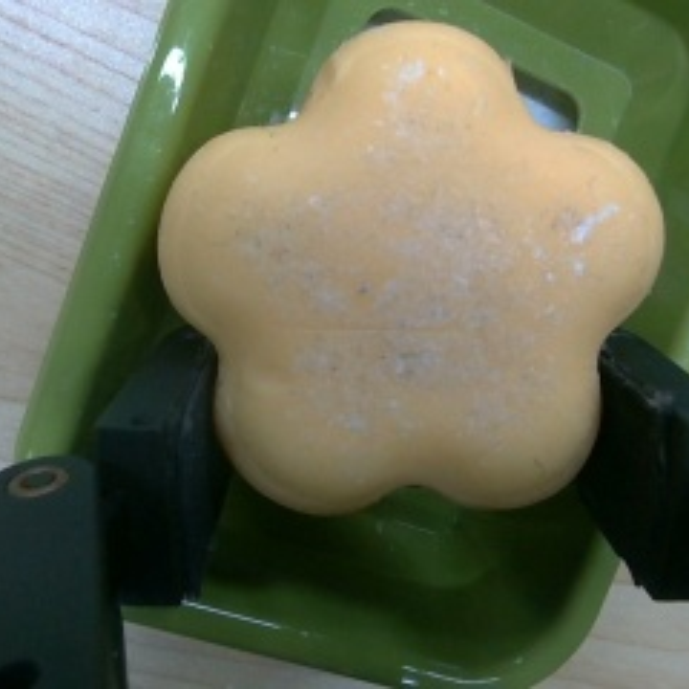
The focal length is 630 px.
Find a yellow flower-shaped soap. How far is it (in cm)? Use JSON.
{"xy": [409, 239], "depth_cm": 7.2}
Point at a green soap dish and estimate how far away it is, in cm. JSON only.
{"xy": [417, 592], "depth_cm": 11.5}
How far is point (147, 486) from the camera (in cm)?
6.7
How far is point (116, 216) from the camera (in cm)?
7.9
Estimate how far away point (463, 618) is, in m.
0.11
